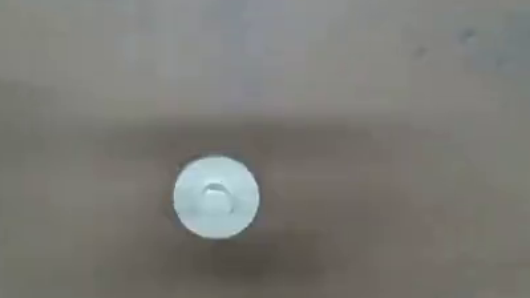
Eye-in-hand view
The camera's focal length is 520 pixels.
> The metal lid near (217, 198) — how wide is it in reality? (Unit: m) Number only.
0.061
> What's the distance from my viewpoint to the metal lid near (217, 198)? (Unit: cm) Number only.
36.2
